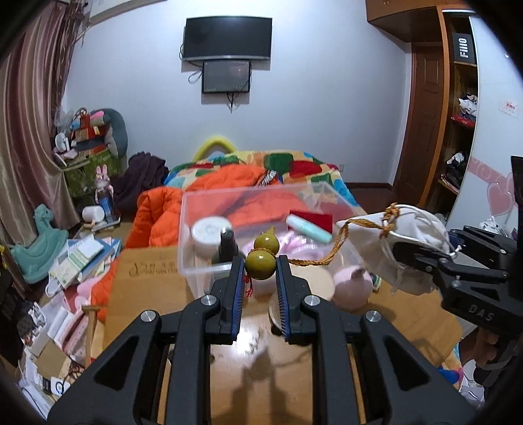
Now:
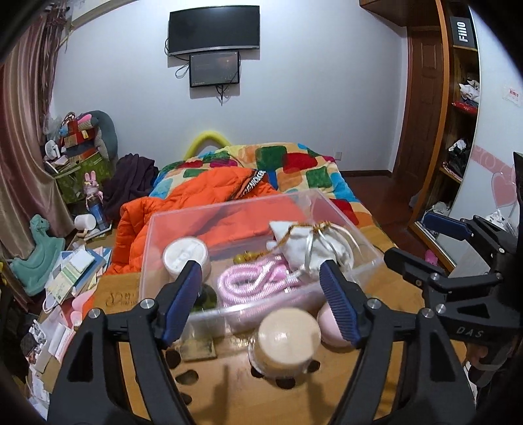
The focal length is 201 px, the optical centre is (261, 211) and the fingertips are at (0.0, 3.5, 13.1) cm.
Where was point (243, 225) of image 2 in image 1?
[260, 211]
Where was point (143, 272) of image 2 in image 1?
[178, 241]
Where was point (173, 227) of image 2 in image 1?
[201, 206]
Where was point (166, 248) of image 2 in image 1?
[194, 224]
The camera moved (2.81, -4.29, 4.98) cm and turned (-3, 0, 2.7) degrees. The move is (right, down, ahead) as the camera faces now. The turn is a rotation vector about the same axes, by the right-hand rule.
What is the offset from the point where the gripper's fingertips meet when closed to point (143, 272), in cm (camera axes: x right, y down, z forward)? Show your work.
Same point in image 1: (178, 241)
Lens distortion: too large to triangulate
Depth ≈ 17.4 cm
Right of the camera ≈ -12.1 cm
Down from the camera ≈ 6.3 cm
From the fingertips = (right, down, depth) - fingertips = (-12.1, 6.3, 17.4) - (0.0, 3.5, 13.1) = (-12.1, 2.8, 4.3) cm
If I closed now, would that point be between the fingertips? no
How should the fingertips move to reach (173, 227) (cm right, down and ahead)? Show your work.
Same point in image 1: (201, 206)
Lens distortion: small
Without the rotation = (201, 206) rotated by (3, 0, -2.7) degrees = (200, 198)
Disparity in y = 198 - 227 = -29 px
Pixels from centre = 198 - 211 = -13 px
Depth = (focal length × move down - pixels from centre × move ahead) / disparity = (201 × (-4.29) - (-13) × 4.98) / (-29) = (-862.29 - (-64.74)) / (-29) = -797.55 / (-29) = 27.5 cm
Right of the camera ≈ -13.0 cm
Down from the camera ≈ 2.4 cm
From the fingertips = (right, down, depth) - fingertips = (-13.0, 2.4, 27.5) - (0.0, 3.5, 13.1) = (-13.0, -1.1, 14.4) cm
If I closed now, would that point be between the fingertips? no
